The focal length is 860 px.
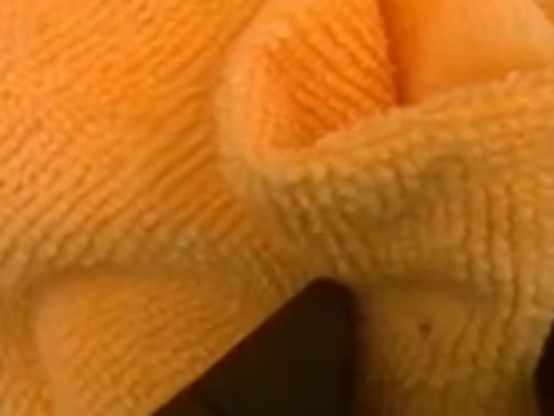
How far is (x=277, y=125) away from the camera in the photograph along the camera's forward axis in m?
0.102

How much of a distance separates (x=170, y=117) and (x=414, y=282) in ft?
0.125

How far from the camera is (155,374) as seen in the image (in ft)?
0.370

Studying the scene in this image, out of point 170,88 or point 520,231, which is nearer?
point 520,231

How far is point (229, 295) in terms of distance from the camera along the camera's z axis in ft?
0.365

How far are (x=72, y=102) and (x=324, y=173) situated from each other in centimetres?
3.9

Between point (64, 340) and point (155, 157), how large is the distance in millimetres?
28

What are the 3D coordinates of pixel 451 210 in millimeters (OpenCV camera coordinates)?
(19, 0, 90)

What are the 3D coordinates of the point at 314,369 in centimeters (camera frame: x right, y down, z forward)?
(0.4, 1.5, 8.0)

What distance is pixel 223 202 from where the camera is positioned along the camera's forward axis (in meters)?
0.108

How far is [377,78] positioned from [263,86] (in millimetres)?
15

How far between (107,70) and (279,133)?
0.087 feet

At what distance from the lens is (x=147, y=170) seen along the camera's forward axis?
0.110 meters

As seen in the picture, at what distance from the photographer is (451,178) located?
0.089m

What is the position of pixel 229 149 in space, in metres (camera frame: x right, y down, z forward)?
(-0.005, -0.007, 0.102)

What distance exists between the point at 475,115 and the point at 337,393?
0.032 metres

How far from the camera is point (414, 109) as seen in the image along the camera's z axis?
90 millimetres

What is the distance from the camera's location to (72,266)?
11.4 cm

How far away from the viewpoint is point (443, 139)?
0.087 metres
